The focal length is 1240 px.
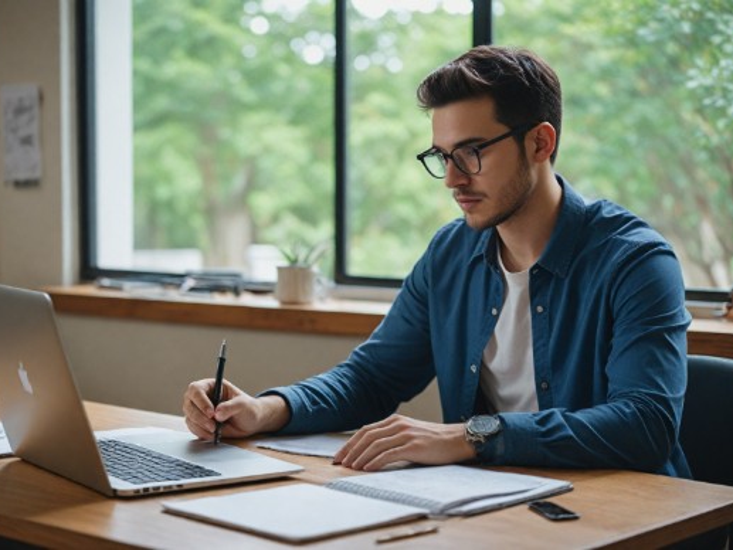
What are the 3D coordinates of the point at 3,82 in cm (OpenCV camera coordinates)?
(-119, -63, 405)

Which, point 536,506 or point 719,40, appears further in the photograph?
point 719,40

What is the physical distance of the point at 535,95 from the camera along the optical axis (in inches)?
85.9

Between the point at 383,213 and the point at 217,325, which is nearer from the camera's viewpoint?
the point at 217,325

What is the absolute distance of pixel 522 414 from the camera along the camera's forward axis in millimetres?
1884

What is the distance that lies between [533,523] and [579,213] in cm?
81

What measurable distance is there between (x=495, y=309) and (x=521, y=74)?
428 mm

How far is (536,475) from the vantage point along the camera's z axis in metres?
1.81

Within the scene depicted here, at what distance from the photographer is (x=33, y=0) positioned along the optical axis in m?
3.99

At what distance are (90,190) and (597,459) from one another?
2636mm

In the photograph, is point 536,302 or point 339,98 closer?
point 536,302

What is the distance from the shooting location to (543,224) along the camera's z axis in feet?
7.34

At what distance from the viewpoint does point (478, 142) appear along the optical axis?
214 cm

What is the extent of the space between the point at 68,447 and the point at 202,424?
356 millimetres

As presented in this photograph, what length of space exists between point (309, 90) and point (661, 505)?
8584mm

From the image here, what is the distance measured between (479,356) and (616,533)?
0.78 meters

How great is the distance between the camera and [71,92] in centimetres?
405

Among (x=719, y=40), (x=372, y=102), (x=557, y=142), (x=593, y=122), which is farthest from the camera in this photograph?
(x=372, y=102)

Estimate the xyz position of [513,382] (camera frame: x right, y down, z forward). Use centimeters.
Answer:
(27, 19, 224)

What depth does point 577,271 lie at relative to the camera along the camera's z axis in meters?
2.15

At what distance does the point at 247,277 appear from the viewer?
3.90 m

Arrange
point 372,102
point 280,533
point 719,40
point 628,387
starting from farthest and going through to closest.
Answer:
1. point 372,102
2. point 719,40
3. point 628,387
4. point 280,533

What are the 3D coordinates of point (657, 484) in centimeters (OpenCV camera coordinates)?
(42, 30, 177)
